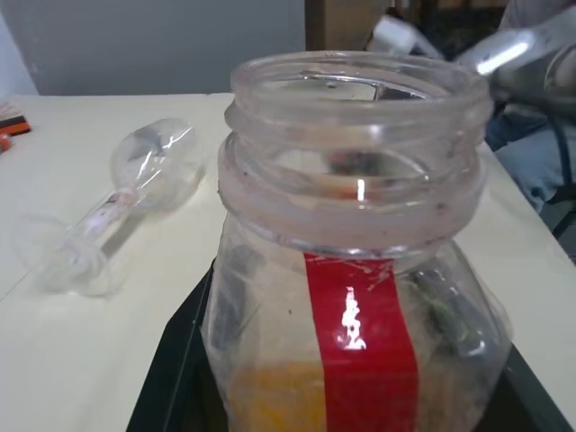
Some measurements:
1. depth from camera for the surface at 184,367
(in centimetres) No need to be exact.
6 cm
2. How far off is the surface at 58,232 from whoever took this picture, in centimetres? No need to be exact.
22 cm
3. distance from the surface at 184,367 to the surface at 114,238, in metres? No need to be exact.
0.27 m
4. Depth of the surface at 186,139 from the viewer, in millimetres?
346 mm
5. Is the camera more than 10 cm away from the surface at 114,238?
yes
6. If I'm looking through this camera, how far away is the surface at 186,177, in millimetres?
333 mm
